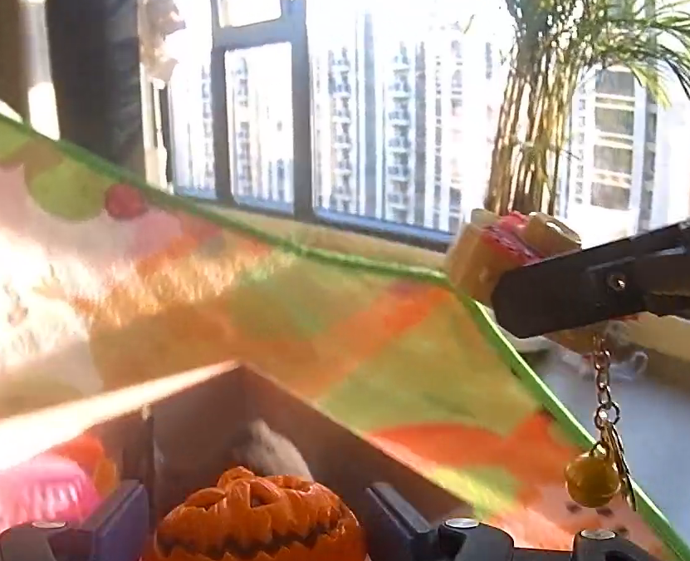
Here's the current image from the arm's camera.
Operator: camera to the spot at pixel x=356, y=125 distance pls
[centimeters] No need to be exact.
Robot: Close to 291 cm.
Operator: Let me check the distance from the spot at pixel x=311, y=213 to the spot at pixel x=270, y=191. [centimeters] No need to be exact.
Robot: The distance is about 43 cm.
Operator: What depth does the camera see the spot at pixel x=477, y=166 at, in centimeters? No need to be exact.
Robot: About 254 cm.
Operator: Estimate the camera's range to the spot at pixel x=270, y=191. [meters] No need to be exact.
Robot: Close to 3.41 m.
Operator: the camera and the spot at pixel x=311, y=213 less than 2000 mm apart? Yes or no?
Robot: no
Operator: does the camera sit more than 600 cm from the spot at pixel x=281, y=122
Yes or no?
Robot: no
